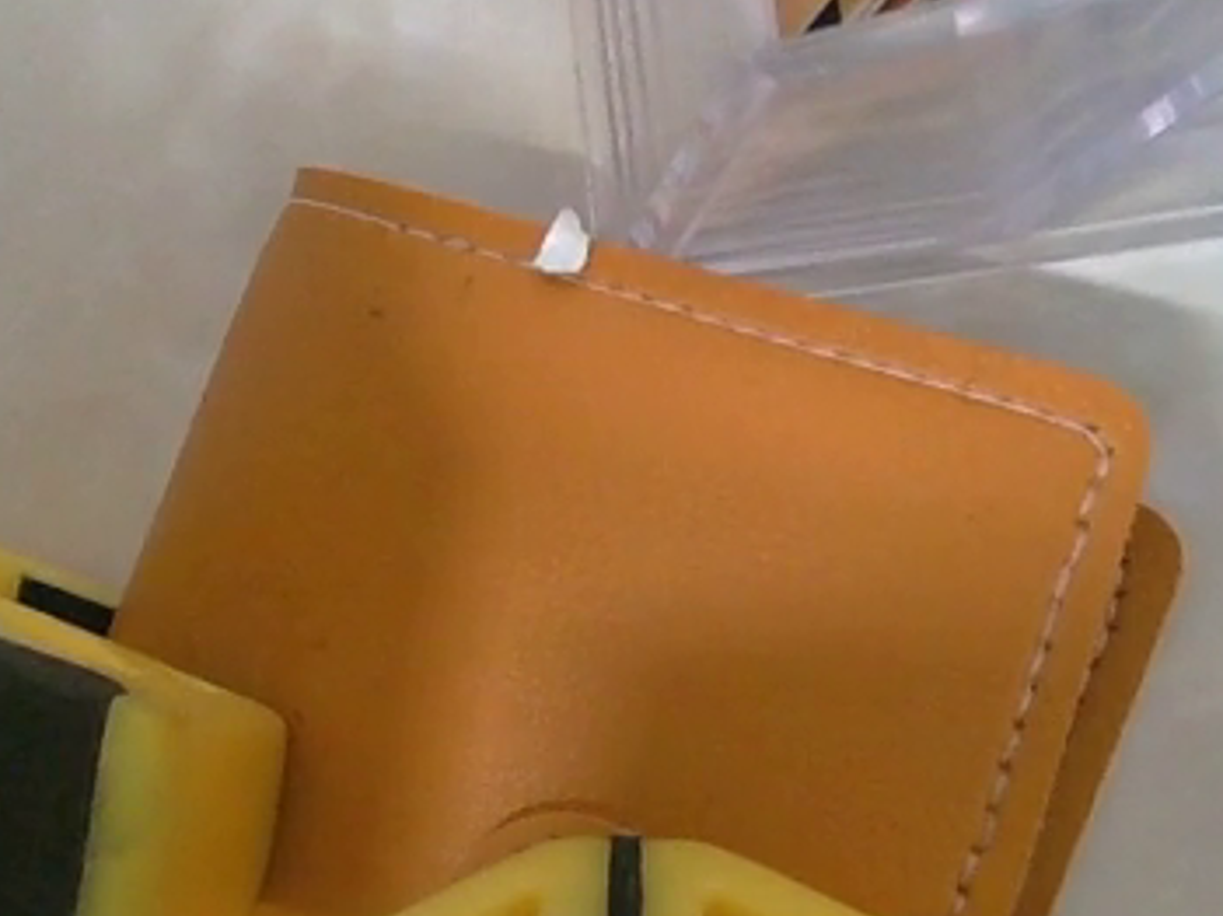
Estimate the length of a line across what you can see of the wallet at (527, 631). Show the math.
Actual size: about 7.6 cm
Edges: (152, 528), (1095, 787)
Size in the image = sqrt((1095 - 152)^2 + (787 - 528)^2) = 978 px
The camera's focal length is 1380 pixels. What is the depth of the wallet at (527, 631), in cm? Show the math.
Depth = focal length * actual size / size in the image = 1380 * 7.6 / 978 = 10.7 cm
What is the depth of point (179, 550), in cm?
11.1
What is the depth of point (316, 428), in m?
0.108
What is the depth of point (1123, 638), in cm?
10.1
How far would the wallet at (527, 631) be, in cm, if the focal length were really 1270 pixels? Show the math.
Depth = focal length * actual size / size in the image = 1270 * 7.6 / 978 = 9.9 cm
